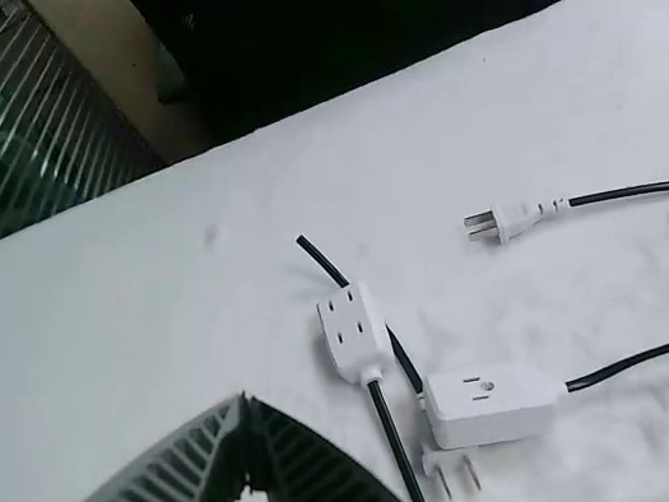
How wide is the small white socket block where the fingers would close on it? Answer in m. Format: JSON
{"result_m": 0.031}
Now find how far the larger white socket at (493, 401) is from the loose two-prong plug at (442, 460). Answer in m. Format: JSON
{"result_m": 0.035}
